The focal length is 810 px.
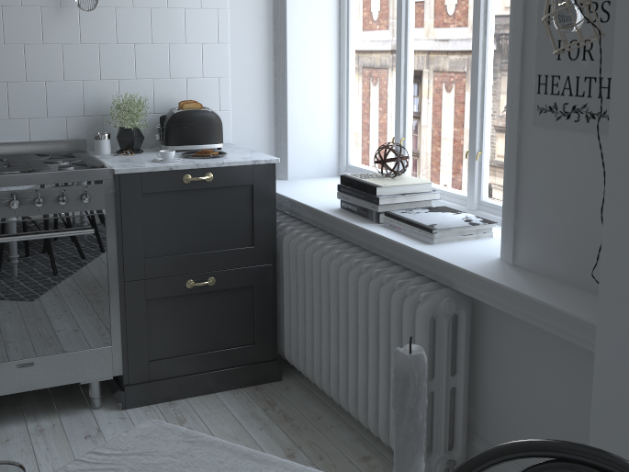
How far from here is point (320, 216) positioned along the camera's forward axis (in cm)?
352

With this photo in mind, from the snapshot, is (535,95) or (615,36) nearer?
(615,36)

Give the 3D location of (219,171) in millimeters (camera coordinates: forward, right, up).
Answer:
(3453, -407, 276)

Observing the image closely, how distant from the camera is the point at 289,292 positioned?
3.68 metres

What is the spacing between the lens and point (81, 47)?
3687 mm

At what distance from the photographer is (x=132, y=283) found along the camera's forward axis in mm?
3391

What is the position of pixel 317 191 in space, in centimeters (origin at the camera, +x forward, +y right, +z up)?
(387, 1, 21)

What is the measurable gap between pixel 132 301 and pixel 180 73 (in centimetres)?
119

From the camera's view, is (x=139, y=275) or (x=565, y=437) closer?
(x=565, y=437)

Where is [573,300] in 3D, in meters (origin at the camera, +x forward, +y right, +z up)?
(2.23, 0.70, -0.17)

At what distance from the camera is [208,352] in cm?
361

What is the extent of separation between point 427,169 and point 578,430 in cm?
150

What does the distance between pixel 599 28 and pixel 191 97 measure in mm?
2395

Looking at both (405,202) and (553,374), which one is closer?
(553,374)

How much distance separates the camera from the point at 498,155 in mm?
3166

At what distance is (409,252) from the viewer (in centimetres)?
286

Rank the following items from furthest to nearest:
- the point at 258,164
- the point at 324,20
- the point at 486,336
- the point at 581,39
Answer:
the point at 324,20, the point at 258,164, the point at 486,336, the point at 581,39

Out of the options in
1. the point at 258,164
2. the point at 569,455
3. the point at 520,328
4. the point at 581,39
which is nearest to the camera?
the point at 569,455

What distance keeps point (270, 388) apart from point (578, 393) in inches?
64.2

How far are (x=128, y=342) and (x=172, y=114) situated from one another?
1.07 meters

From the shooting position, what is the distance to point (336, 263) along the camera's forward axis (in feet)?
10.5

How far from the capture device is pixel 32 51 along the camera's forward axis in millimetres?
3601

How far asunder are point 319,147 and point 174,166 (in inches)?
42.2
